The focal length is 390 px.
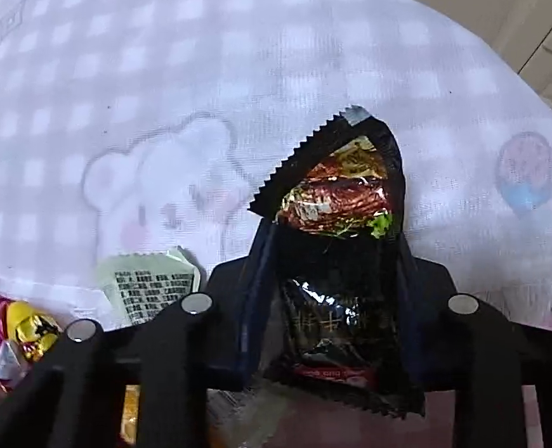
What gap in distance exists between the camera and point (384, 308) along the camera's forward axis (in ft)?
0.34

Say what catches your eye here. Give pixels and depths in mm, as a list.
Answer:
- black snack wrapper [348,200]: 105 mm

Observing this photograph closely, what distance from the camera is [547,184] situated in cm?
11.9

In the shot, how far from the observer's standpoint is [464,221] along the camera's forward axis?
0.12m

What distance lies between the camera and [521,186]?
120 mm

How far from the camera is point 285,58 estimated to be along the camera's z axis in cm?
14.0

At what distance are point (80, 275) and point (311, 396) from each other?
0.306 ft

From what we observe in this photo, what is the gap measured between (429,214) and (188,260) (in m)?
0.08

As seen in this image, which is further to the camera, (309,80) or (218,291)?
(309,80)

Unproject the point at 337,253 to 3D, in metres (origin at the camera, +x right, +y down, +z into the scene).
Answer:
(0.017, 0.008, 0.106)

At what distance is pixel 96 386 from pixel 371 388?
7.1 cm

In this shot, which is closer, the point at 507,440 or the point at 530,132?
the point at 507,440

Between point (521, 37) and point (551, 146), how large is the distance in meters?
0.62

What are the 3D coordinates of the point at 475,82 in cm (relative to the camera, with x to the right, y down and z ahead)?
(7.6, -5.2, 12.9)

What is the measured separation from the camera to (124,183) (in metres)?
0.14

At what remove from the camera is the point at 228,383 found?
0.07 meters

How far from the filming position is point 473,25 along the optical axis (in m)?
0.59

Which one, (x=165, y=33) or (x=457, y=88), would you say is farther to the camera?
(x=165, y=33)
